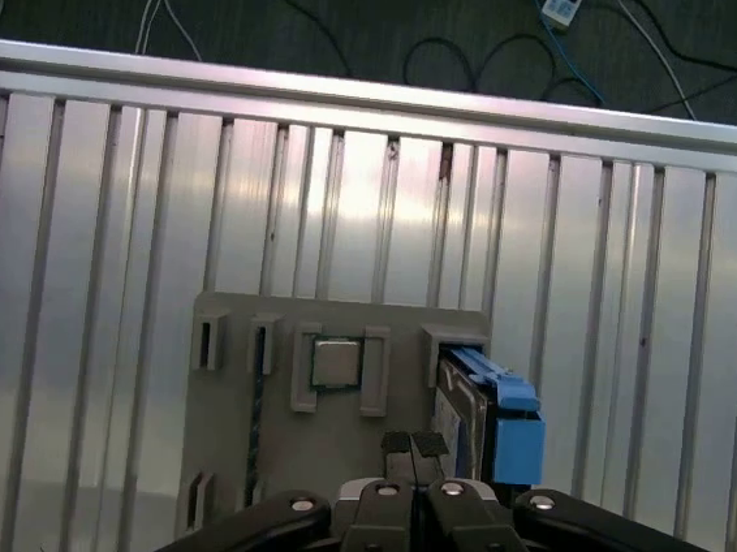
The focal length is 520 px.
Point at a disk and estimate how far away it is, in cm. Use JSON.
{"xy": [491, 413], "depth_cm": 21.6}
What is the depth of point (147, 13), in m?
1.204
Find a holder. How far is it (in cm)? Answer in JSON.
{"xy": [225, 460], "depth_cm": 35.6}
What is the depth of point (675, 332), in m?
0.381
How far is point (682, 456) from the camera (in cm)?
38.0
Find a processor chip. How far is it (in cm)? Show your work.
Location: (337, 362)
Endpoints: (335, 339), (335, 388)
Size in pixels = 388 - 339 = 49 px
Actual size ≈ 3.4 cm
Distance = focal length × actual size / size in pixels = 520 × 3.4 / 49 = 36.1 cm
